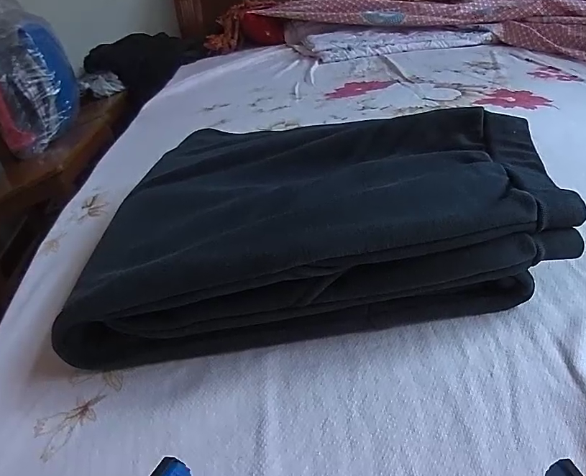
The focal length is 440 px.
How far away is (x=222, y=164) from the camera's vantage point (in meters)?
0.431

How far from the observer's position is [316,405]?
237 millimetres

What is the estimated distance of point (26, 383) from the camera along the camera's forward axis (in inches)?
12.47

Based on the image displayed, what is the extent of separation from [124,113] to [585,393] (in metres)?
1.478

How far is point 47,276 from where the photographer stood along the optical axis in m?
0.445

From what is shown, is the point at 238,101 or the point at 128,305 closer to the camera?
the point at 128,305

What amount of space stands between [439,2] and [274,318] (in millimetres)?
1520

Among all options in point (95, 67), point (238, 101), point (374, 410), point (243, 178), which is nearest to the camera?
point (374, 410)

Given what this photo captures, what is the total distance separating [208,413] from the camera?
0.815 feet

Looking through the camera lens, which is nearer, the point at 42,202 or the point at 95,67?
the point at 42,202

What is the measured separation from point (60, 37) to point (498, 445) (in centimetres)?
219.3

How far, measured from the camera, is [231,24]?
1.334 metres

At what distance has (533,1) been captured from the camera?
95.3cm

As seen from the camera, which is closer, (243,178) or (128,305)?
(128,305)

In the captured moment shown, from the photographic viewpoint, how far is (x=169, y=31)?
1763mm

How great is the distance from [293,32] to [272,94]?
0.633 m

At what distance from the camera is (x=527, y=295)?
25.0cm

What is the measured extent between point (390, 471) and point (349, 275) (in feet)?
0.364

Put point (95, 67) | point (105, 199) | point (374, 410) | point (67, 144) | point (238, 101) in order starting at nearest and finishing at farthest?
point (374, 410), point (105, 199), point (238, 101), point (67, 144), point (95, 67)

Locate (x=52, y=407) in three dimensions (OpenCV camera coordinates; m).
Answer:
(-0.190, 0.114, 0.289)

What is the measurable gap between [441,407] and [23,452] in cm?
29.6

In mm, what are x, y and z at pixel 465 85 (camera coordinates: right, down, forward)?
(278, -276, 696)

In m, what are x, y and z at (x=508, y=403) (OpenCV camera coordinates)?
(0.116, 0.086, 0.207)
